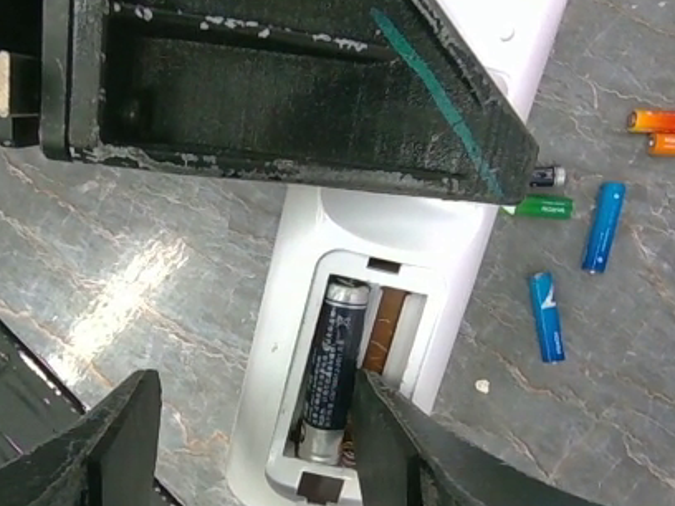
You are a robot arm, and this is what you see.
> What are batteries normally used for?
Powering electronic devices.
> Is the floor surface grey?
Yes, the surface is grey with a veined, marble-like pattern.
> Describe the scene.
A white remote control with an open battery compartment lies on a grey marbled surface, with one dark battery in the compartment. Blue, green, orange and dark batteries are scattered to its right. Black gripper parts show at the top and bottom of the view.
> What's the depth to the remote control located at (306, 473)? Reply in plain English.
It's 148 mm away.
